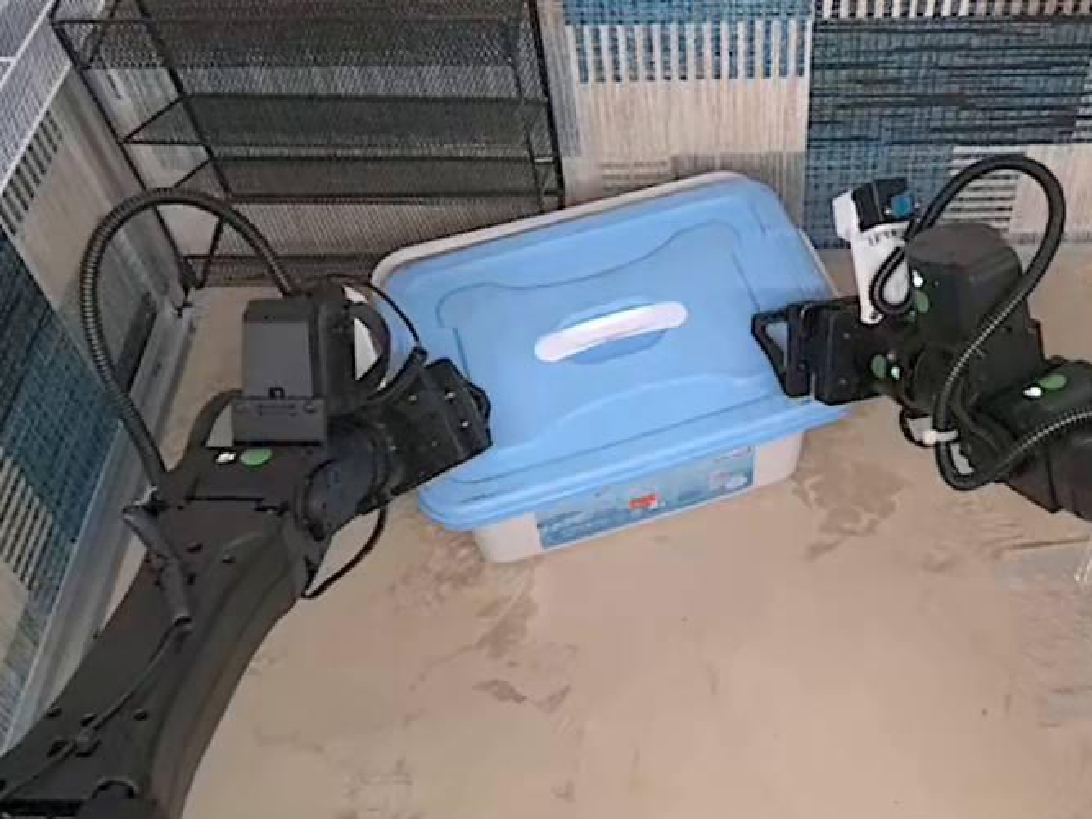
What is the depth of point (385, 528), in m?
0.76
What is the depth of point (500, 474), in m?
0.85
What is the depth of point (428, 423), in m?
0.78
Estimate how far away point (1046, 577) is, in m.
0.98
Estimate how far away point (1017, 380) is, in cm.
73.3
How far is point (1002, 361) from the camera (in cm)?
73.1
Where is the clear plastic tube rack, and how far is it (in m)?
(1086, 631), 0.971 m
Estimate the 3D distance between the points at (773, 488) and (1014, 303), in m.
0.39
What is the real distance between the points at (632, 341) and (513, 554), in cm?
22.0
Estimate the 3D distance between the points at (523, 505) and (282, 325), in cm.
24.4
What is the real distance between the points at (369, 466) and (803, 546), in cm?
42.1
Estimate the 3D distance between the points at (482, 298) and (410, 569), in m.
0.23
